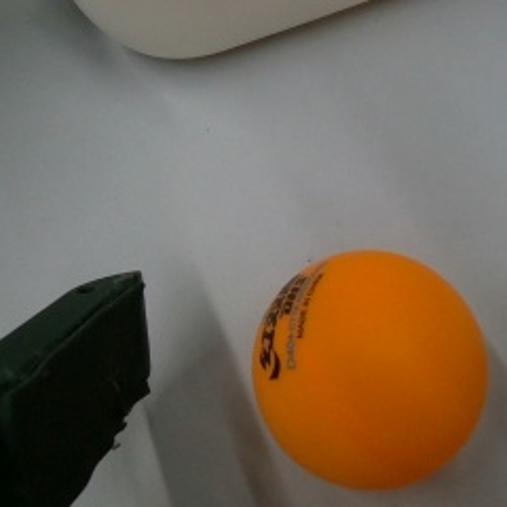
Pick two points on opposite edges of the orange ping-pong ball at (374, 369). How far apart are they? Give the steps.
Actual size ≈ 3.8 cm
Edges: (252, 369), (486, 369)
Size in pixels = 486 - 252 = 234 px
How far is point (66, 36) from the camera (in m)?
0.153
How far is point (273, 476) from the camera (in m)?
0.093
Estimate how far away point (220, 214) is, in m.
0.121
